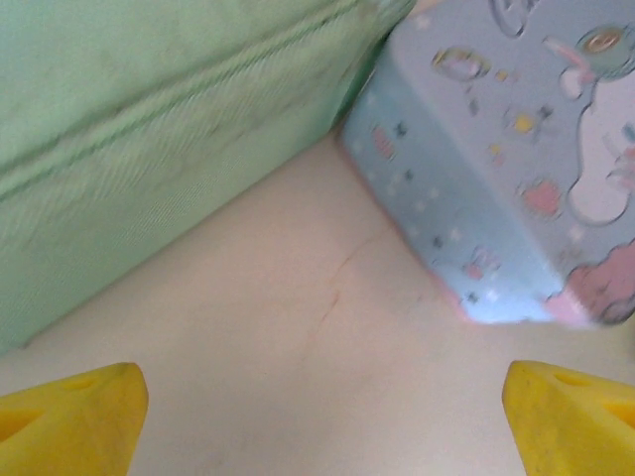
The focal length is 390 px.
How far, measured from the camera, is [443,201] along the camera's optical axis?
16.0cm

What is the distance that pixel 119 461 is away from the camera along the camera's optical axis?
84 mm

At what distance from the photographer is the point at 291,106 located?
0.430 feet

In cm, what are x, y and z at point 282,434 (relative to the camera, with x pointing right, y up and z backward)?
(-1.5, -8.5, -16.7)

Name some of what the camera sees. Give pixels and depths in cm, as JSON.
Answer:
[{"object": "tin", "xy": [516, 150], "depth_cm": 14.1}, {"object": "green case", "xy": [150, 129], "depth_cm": 9.6}]

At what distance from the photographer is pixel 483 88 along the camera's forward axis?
14.5 centimetres

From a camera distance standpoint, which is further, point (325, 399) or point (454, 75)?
point (325, 399)

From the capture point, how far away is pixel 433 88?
140 millimetres

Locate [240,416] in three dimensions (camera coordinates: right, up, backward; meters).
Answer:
(-0.033, -0.076, -0.165)

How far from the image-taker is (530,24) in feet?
0.519

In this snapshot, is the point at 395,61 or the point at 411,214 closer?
the point at 395,61

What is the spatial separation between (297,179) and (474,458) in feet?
0.524

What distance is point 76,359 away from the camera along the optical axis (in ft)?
0.509

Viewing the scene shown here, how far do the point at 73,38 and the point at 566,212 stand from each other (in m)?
0.157

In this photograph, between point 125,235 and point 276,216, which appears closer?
point 125,235

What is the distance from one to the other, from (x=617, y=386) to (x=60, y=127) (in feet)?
0.429

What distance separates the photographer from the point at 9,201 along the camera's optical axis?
8.4cm

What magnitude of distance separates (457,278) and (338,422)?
85 mm
